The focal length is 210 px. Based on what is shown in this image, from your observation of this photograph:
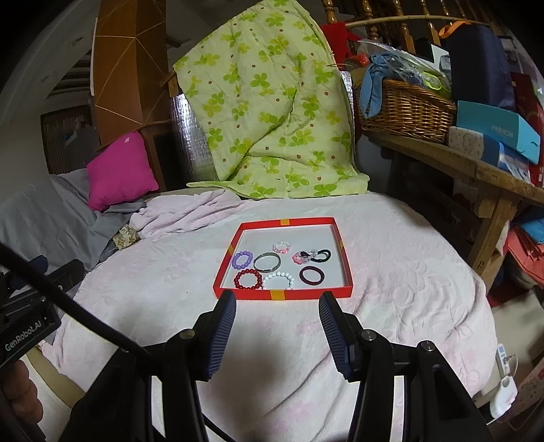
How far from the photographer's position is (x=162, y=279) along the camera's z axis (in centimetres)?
47.2

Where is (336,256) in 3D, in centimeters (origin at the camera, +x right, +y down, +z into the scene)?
(13.9, 3.8, 46.8)

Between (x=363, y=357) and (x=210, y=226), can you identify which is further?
(x=210, y=226)

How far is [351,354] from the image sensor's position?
69 mm

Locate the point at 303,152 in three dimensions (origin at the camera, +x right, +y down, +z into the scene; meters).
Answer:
(0.130, -0.408, 0.915)

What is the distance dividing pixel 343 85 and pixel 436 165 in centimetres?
66.4

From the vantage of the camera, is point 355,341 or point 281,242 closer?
point 355,341

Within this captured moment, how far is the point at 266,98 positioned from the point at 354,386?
43.37 inches

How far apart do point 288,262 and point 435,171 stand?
2.995 feet

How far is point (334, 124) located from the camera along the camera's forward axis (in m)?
0.912

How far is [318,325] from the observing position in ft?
1.074

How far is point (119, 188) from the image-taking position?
0.748 m

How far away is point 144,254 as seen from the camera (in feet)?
1.956

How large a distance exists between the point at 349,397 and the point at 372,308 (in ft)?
0.564

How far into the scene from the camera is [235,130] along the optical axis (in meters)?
0.936

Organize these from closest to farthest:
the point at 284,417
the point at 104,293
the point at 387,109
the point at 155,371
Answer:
the point at 155,371
the point at 284,417
the point at 104,293
the point at 387,109

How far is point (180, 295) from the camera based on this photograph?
427 mm
